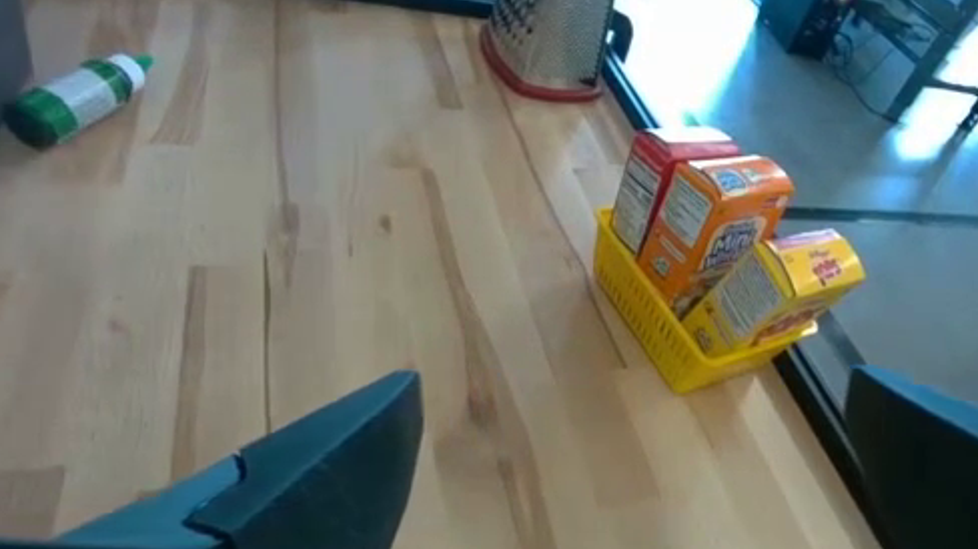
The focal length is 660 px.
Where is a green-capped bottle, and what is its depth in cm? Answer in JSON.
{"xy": [75, 99], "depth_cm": 45.0}
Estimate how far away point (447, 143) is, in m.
0.588
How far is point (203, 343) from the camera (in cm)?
38.0
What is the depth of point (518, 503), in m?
0.370
